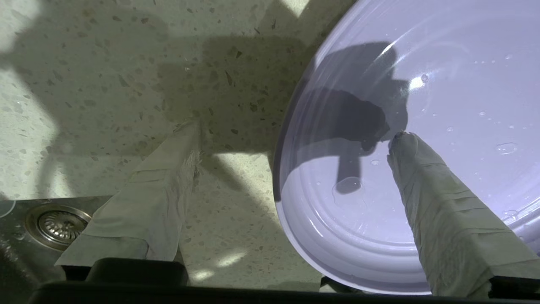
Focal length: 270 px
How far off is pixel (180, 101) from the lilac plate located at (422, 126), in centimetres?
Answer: 12.2 centimeters
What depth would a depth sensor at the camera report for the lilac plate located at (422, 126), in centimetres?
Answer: 14.0 centimeters
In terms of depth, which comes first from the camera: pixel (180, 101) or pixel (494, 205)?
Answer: Pixel (180, 101)
